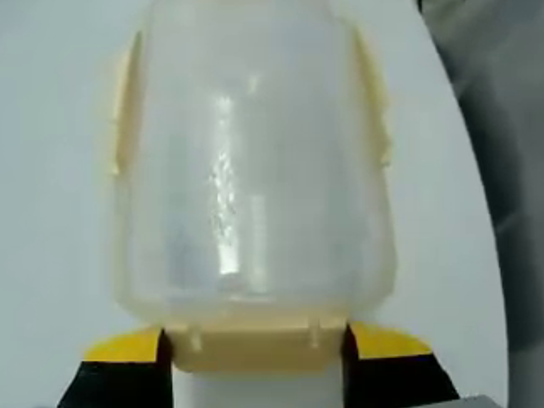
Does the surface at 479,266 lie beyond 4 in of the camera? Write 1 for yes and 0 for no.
1
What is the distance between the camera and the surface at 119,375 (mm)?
Its depth is about 81 mm.
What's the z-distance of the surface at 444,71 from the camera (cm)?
About 27 cm.
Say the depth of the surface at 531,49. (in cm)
That's 20 cm.
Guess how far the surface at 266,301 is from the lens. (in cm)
Around 18 cm.
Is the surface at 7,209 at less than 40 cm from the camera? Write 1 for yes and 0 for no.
1
